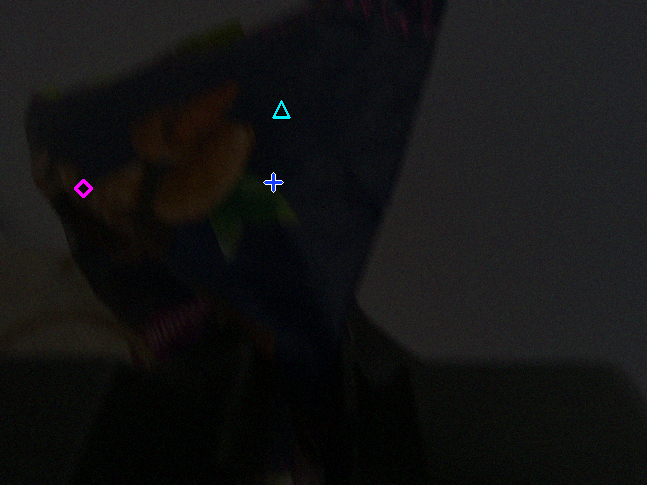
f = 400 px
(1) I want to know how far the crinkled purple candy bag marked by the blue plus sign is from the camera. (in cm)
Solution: 9.2 cm
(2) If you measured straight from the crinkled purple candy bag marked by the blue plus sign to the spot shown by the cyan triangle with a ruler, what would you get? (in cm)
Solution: 1.8 cm
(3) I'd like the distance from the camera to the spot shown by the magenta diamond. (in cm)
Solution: 11.4 cm
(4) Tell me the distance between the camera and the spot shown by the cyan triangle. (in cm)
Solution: 9.4 cm
